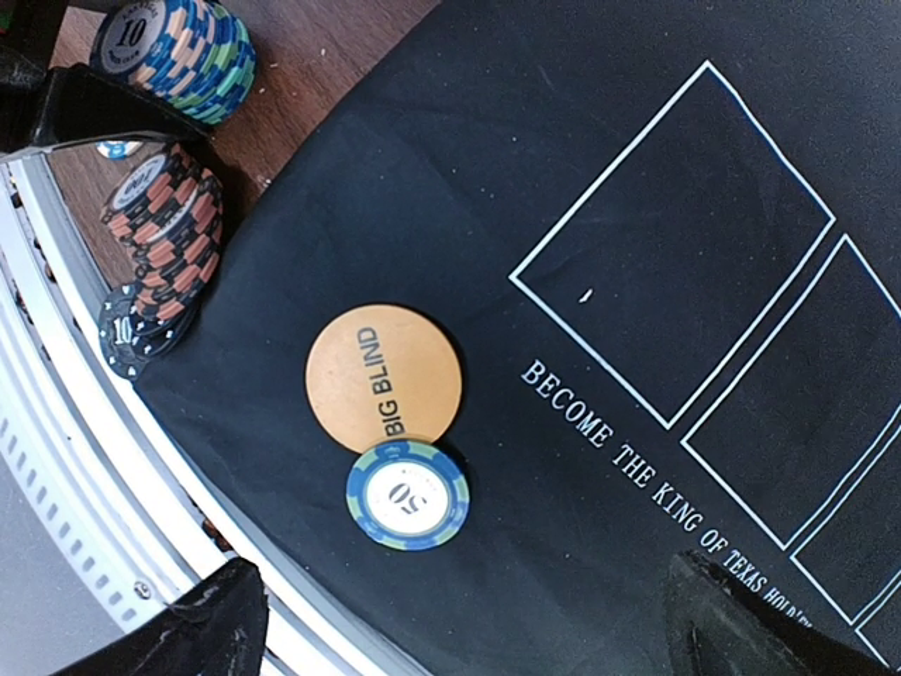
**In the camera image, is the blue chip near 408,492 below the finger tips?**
no

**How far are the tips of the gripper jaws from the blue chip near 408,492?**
5.6 cm

